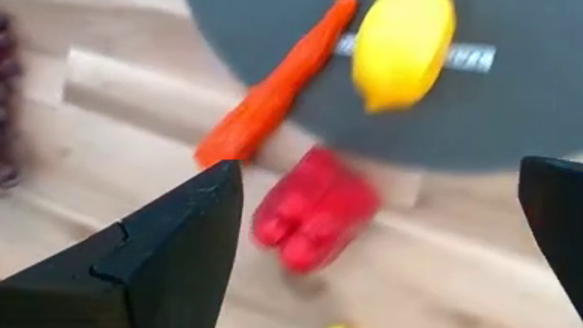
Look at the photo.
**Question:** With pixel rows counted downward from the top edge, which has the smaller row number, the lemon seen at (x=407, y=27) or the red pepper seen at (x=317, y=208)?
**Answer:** the lemon

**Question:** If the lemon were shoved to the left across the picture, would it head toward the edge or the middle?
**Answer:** the middle

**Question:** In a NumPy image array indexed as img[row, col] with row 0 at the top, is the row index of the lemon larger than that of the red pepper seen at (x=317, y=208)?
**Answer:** no

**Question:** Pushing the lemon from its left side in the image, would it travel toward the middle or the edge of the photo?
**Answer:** the edge

